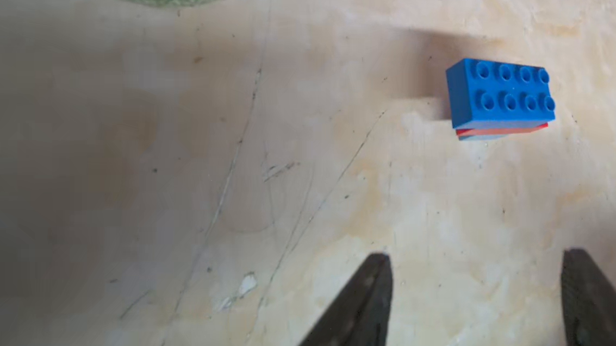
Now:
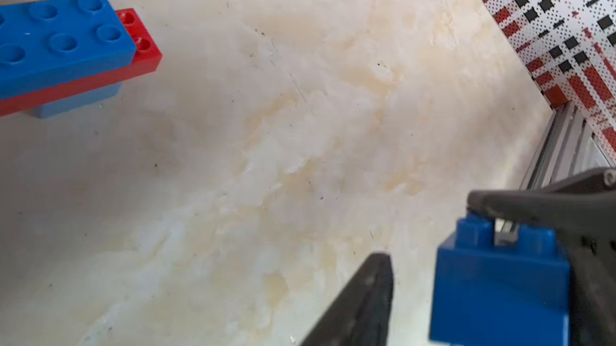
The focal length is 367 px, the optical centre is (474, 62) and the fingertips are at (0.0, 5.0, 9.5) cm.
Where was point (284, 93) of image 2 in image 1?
[582, 184]
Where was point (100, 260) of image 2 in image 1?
[464, 280]
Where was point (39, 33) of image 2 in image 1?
[520, 91]
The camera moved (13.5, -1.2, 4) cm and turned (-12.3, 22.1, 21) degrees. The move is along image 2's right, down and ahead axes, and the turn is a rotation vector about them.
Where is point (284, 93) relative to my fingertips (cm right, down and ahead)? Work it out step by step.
In image 1: (582, 184)
Lens distortion: small
With the camera's turn undone = (582, 184) rotated by (12.3, -22.1, -21) degrees = (458, 81)
Disparity in x = 458 - 284 = 174 px
Pixels from centre = 458 - 474 = -16 px
Depth = (focal length * move right - pixels from centre * move ahead) / disparity = (367 * 13.5 - (-16) * 4) / 174 = (4954.5 - (-64)) / 174 = 5018.5 / 174 = 28.8 cm
Right of the camera: about -15.0 cm
Down from the camera: about 2.3 cm
From the fingertips = (right, down, depth) - fingertips = (-15.0, 2.3, 28.8) - (0.0, 5.0, 9.5) = (-15.0, -2.7, 19.3) cm
Between the fingers? no
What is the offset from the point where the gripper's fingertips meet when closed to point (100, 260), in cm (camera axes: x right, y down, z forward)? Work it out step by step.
In image 1: (464, 280)
Lens distortion: small
With the camera's turn undone = (464, 280) rotated by (12.3, -22.1, -21) degrees = (389, 207)
Disparity in x = 389 - 100 = 289 px
Pixels from centre = 389 - 474 = -85 px
Depth = (focal length * move right - pixels from centre * move ahead) / disparity = (367 * 13.5 - (-85) * 4) / 289 = (4954.5 - (-340)) / 289 = 5294.5 / 289 = 18.3 cm
Right of the camera: about -18.8 cm
Down from the camera: about 9.3 cm
From the fingertips = (right, down, depth) - fingertips = (-18.8, 9.3, 18.3) - (0.0, 5.0, 9.5) = (-18.8, 4.3, 8.8) cm
Between the fingers? no
